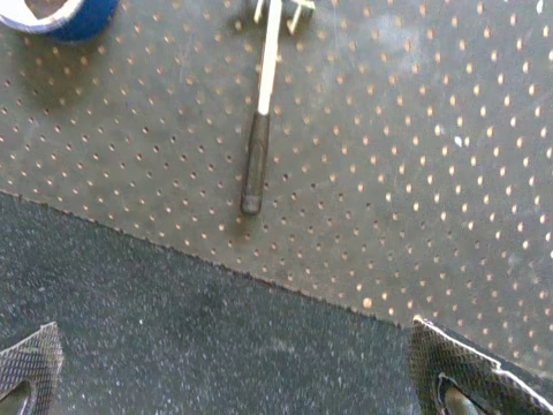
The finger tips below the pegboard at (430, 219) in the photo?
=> Yes.
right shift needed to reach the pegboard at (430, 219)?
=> Yes
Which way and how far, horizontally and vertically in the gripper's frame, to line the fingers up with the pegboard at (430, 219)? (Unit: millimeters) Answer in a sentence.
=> To center the pegboard at (430, 219) on the tool axis, the gripper moves 167 millimeters to the right and 89 millimeters down.
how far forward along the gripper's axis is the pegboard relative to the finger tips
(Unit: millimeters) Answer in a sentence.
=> Ignoring sideways offset, the pegboard is ahead of the fingertips along the gripper's axis by 217 millimeters.
